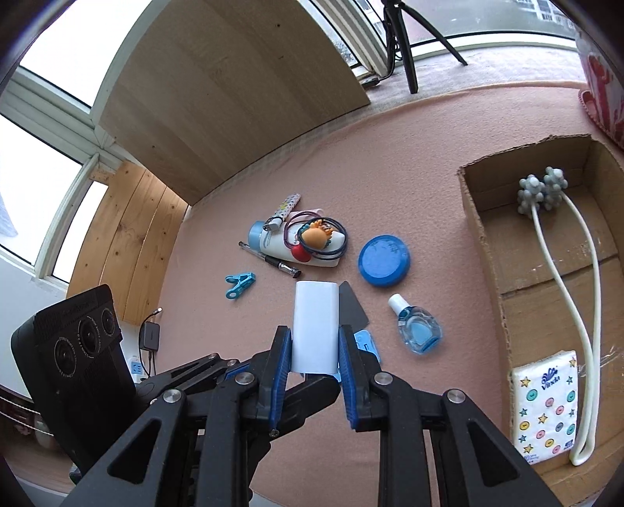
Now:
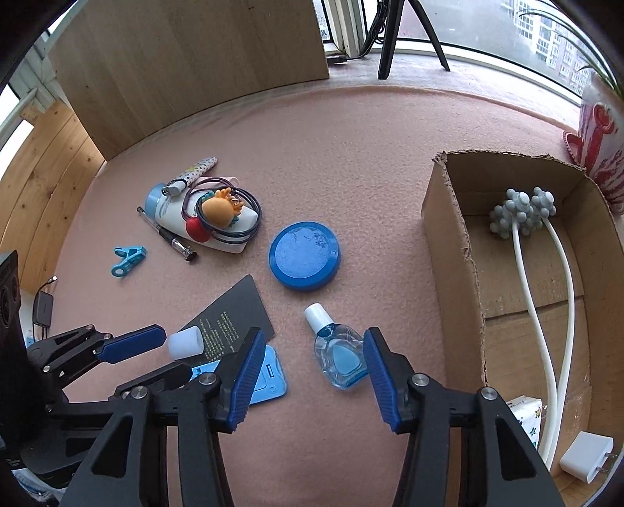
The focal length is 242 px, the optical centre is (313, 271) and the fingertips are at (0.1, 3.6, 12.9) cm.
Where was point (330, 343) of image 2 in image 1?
[409, 321]
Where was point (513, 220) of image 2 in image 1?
[532, 202]
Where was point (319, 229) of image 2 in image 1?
[392, 239]
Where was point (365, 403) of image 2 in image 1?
[437, 365]
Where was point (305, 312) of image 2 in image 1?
[389, 302]
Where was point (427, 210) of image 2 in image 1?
[465, 210]
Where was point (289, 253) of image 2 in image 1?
[373, 261]
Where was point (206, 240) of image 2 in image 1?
[308, 260]
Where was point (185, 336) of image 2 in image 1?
[308, 336]
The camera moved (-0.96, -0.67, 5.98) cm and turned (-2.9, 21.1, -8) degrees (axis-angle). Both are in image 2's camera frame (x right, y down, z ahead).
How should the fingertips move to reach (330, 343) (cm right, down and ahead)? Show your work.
Same point in image 1: (409, 321)
Lens distortion: too large to triangulate
Estimated depth ≈ 13.6 cm
Right of the camera ≈ 1.0 cm
Down from the camera ≈ 4.2 cm
From the fingertips = (right, down, depth) - fingertips = (1.0, 4.2, 13.6) - (0.1, 3.6, 12.9) = (0.9, 0.6, 0.7) cm
Between the fingers? maybe
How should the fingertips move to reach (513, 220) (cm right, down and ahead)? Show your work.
Same point in image 1: (532, 202)
Lens distortion: too large to triangulate
Estimated depth ≈ 11.1 cm
Right of the camera ≈ 12.6 cm
Down from the camera ≈ -3.2 cm
From the fingertips = (right, down, depth) - fingertips = (12.6, -3.2, 11.1) - (0.1, 3.6, 12.9) = (12.5, -6.8, -1.8) cm
Between the fingers? no
